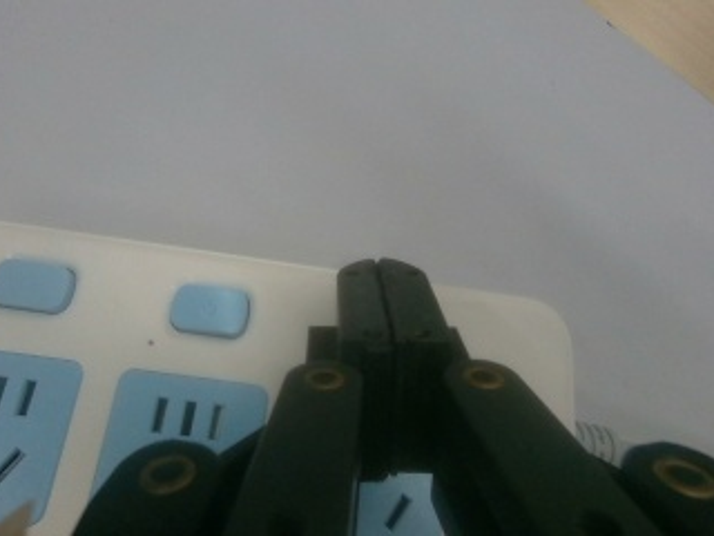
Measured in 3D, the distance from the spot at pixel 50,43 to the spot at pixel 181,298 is 12 cm.
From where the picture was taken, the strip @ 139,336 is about 11 cm away.
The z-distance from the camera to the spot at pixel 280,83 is 18 cm.
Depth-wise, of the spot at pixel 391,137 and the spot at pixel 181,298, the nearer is the spot at pixel 181,298.
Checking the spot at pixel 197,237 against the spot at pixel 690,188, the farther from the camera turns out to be the spot at pixel 690,188.
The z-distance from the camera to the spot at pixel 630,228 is 18 cm.
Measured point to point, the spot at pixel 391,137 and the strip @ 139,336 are 11 cm apart.
